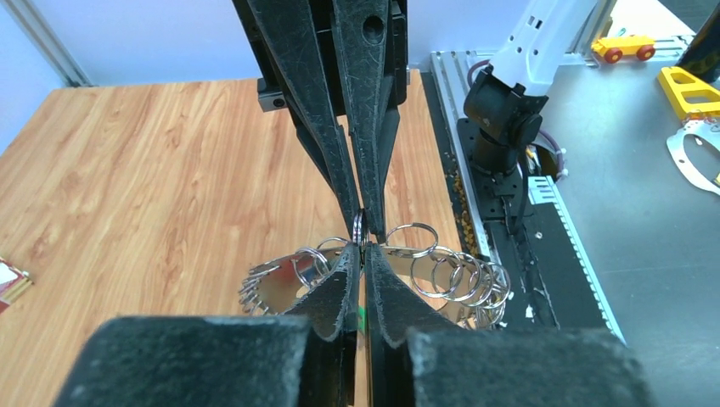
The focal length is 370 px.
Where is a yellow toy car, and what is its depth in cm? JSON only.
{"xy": [615, 47], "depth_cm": 68.3}
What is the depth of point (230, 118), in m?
0.63
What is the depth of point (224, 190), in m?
0.53
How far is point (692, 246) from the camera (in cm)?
45.7
